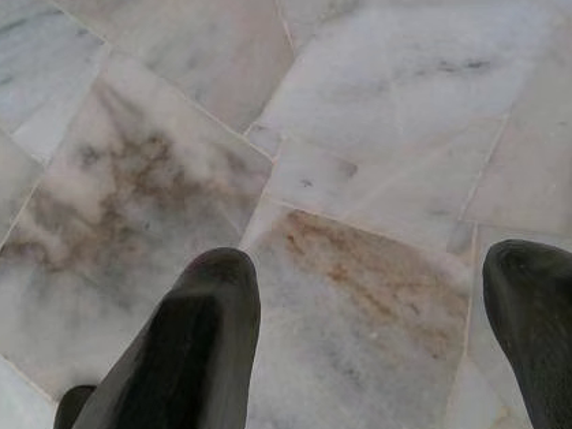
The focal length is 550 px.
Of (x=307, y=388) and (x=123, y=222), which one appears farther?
(x=123, y=222)

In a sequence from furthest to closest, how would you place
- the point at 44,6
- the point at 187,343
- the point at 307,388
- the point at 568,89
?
the point at 44,6 → the point at 568,89 → the point at 307,388 → the point at 187,343

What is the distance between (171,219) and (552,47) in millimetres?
609

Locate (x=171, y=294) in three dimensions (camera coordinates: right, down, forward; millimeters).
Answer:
(-16, 12, 79)

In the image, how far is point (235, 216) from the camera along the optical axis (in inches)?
29.91

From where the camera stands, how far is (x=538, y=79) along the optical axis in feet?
2.567

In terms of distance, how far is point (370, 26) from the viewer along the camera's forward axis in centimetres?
83.7

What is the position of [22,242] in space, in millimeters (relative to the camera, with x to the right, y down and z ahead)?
(-367, 40, 784)

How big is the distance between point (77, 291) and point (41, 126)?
266 millimetres

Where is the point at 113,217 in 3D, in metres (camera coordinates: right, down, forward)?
(-0.239, 0.006, 0.779)

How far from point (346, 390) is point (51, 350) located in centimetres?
38.7

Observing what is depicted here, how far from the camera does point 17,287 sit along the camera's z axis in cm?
76.3

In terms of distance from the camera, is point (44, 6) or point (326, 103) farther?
point (44, 6)

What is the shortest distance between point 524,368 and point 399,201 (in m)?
0.668

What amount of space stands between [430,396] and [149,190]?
46.6 centimetres

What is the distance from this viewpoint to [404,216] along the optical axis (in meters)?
0.735

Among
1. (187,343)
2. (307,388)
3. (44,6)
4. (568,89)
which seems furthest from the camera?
(44,6)

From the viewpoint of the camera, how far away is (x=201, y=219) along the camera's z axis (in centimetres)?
76.4

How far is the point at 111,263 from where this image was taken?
75.8 cm

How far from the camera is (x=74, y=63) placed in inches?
34.42

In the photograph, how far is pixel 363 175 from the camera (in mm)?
760

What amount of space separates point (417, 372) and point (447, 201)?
22.9 centimetres

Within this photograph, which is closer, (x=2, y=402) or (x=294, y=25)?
(x=2, y=402)
